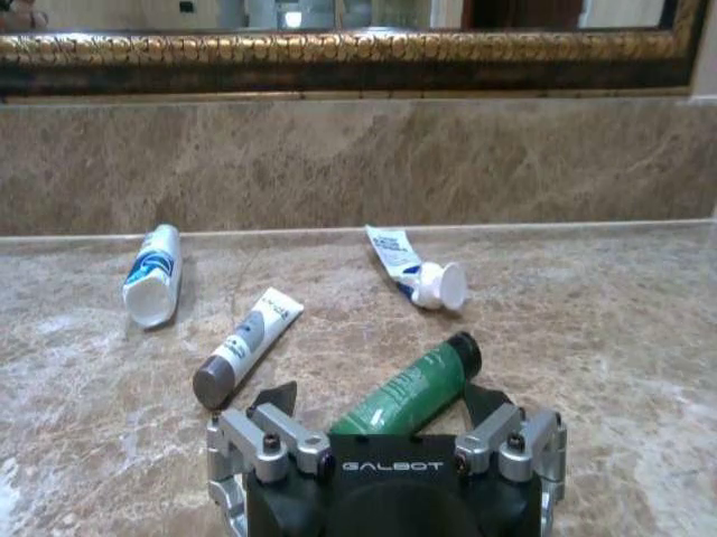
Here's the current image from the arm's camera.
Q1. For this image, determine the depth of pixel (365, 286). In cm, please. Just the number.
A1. 35.2

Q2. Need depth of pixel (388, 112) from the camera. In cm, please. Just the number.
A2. 44.7

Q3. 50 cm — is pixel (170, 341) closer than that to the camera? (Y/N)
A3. Y

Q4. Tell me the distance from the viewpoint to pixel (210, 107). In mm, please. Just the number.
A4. 436

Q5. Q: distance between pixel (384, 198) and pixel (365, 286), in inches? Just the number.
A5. 6.0

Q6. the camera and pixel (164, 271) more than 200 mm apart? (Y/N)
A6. Y

